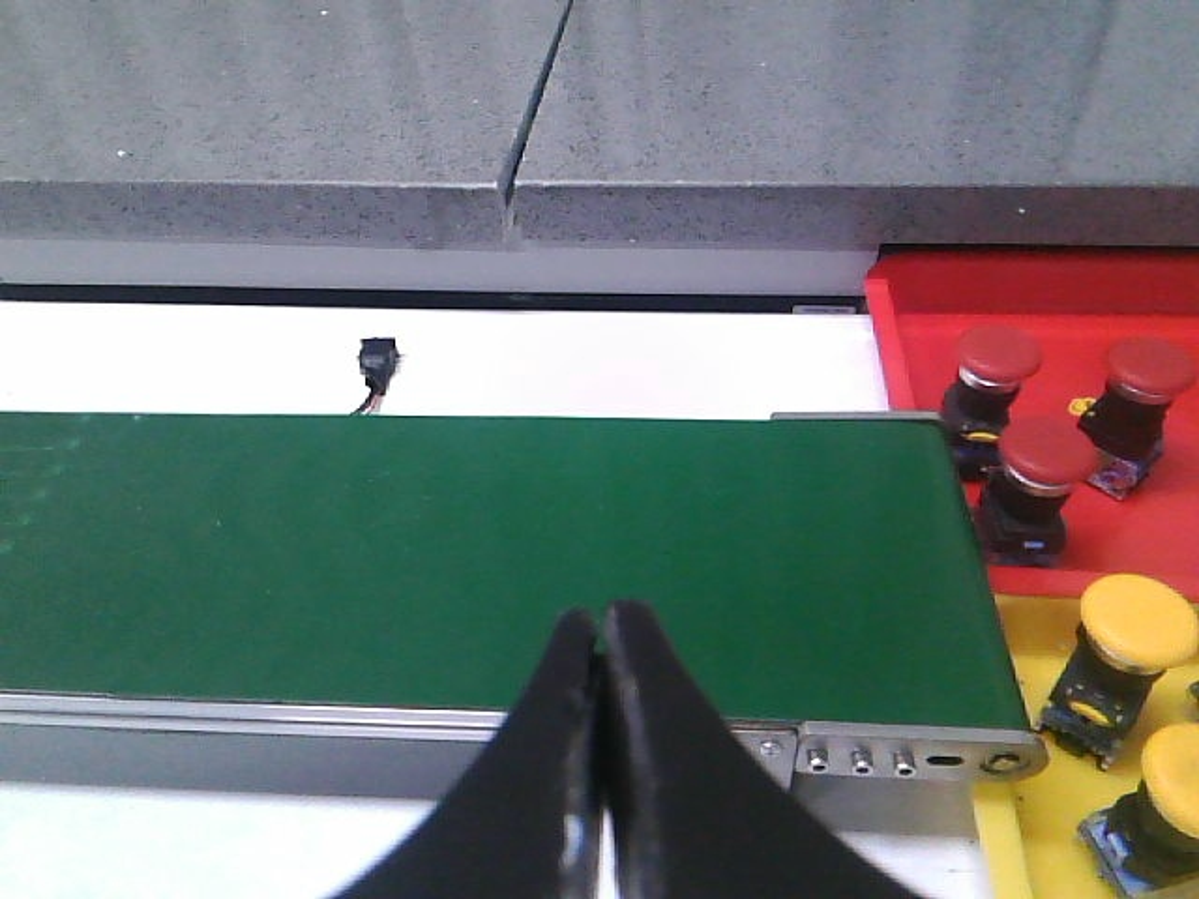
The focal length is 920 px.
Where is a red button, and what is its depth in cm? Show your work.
Pixel: (997, 354)
Endpoints: (958, 355), (1040, 355)
Size in the image = 1040 - 958 = 82 px
Physical size: about 3.6 cm
Distance from the camera = focal length * physical size / size in the image = 920 * 3.6 / 82 = 40.4 cm
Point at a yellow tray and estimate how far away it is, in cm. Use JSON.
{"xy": [1038, 860], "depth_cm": 34.1}
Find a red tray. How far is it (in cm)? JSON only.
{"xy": [1080, 300], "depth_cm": 56.0}
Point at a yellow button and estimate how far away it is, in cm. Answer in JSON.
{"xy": [1143, 626], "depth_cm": 32.3}
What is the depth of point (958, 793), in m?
0.352
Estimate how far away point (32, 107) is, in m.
0.647
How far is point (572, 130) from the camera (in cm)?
57.9
